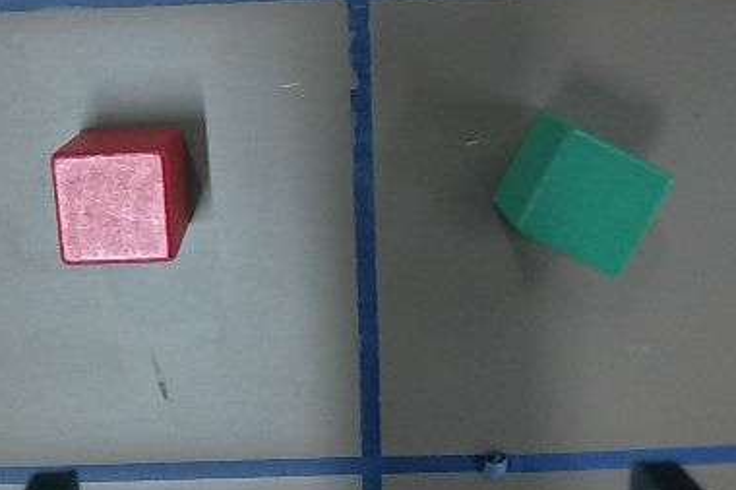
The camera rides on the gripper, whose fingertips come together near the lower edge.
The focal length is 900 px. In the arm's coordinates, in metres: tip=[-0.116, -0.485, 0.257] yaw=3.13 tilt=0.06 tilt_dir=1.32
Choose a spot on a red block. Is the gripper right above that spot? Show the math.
Red block: pixel (121, 179)
Going straight down, the gripper lands at: (316, 188)
Error right in the image ~ -0.082 m
Error up in the image ~ 0.016 m
Image right, in the arm's axes = (cos(yaw), sin(yaw)) = (cos(3.13), sin(3.13)) = (-1.000, 0.012)
Image up, in the arm's axes = (-sin(yaw), cos(yaw)) = (-0.012, -1.000)
Move = error right * image right + error up * image up = -0.082 * (-1.000, 0.012) + 0.016 * (-0.012, -1.000) = (0.082, -0.017) m
Goal = tip + move = (-0.116, -0.485) + (0.082, -0.017) = (-0.034, -0.502) m
Distance to move = sqrt(0.082**2 + (-0.017)**2) = 0.084 m
Lined up (within 0.02 m)? 0.084 >= 0.02, so no
